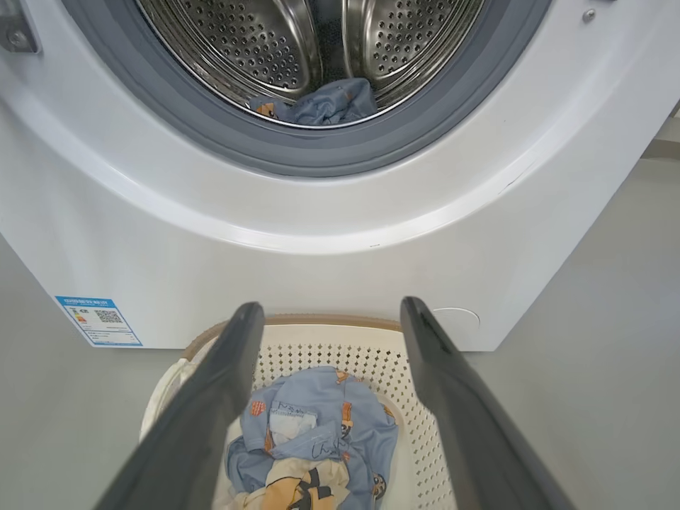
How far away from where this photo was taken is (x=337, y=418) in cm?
41.5

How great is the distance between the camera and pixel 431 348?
8.3 cm

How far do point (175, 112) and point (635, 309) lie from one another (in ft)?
2.65

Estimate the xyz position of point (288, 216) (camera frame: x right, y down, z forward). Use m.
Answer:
(-0.052, -0.039, 0.349)

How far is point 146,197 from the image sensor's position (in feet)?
1.02

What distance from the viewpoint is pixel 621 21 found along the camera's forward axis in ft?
0.76

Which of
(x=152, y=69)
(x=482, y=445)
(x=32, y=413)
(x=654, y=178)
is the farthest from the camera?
(x=654, y=178)

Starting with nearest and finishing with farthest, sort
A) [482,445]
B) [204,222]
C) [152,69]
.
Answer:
[482,445] < [152,69] < [204,222]

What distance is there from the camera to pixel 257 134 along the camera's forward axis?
297mm

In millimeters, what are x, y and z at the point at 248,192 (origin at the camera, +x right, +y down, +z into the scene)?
(-87, -59, 328)

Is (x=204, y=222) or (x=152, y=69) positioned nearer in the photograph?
(x=152, y=69)

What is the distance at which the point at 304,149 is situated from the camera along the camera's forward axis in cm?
30.2

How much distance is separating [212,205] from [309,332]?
182 mm

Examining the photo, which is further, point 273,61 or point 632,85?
point 273,61

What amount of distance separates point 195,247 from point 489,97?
0.30 metres

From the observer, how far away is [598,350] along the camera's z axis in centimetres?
56.9

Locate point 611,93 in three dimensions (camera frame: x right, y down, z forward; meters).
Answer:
(0.208, -0.124, 0.255)

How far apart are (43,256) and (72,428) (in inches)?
9.71

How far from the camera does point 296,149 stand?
0.987 feet

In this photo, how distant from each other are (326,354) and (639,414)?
18.69 inches

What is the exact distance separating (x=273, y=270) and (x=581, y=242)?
717 mm

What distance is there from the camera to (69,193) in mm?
293
